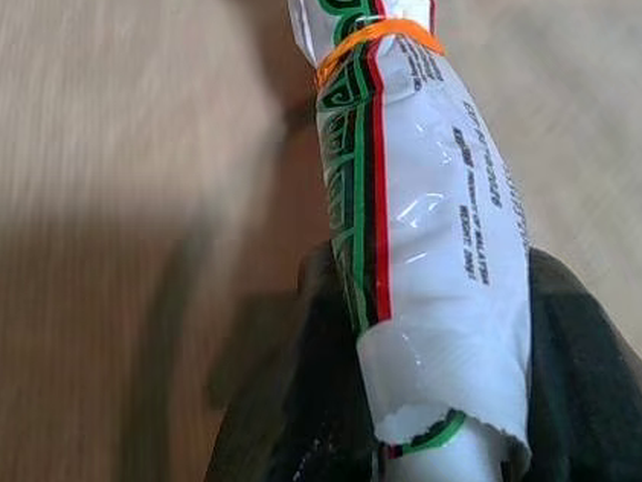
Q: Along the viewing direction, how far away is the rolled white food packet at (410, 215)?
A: Approximately 6.7 centimeters.
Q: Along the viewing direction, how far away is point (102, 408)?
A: Approximately 11.1 centimeters.
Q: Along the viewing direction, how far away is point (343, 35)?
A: Approximately 11.3 centimeters.
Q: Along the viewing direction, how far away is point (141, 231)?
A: Approximately 13.2 centimeters.
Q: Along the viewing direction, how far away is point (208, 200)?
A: Approximately 13.8 centimeters.
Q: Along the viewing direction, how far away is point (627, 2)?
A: Approximately 19.6 centimeters.
